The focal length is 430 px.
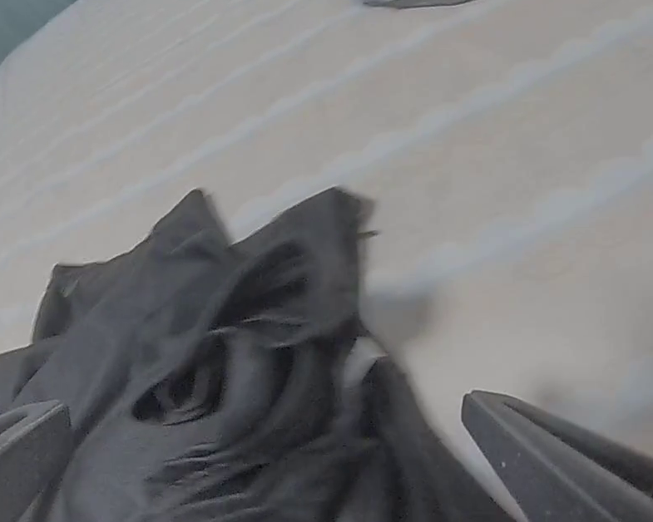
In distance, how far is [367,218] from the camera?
0.208m

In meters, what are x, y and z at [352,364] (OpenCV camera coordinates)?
(0.010, 0.040, 0.167)

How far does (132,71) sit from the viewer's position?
0.436 meters

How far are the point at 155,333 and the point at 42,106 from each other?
0.558 metres

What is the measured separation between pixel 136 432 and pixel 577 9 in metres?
0.318

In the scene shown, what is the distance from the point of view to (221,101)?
1.030 feet

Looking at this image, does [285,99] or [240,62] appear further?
[240,62]

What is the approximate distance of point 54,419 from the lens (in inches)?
3.17

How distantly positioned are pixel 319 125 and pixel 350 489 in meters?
0.195

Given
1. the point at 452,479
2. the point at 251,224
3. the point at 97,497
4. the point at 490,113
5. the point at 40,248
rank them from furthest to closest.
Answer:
the point at 40,248, the point at 251,224, the point at 490,113, the point at 97,497, the point at 452,479

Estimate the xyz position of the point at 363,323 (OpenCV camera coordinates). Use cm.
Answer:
(1.6, 2.6, 18.4)

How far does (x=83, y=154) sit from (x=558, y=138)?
402 mm

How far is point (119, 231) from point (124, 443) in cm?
16.6

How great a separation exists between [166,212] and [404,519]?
22.5 cm

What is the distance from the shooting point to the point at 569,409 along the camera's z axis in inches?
5.47

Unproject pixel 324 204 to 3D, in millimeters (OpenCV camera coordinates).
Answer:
(-1, -25, 193)

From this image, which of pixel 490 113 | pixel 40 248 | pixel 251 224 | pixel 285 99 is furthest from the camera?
pixel 40 248

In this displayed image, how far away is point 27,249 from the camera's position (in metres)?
0.333

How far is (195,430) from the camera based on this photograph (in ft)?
0.525

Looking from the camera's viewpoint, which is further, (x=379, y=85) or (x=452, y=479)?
(x=379, y=85)

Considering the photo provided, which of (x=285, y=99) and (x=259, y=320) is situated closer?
(x=259, y=320)

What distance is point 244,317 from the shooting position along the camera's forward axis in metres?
0.179

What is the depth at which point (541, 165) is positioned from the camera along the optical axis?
0.601 feet
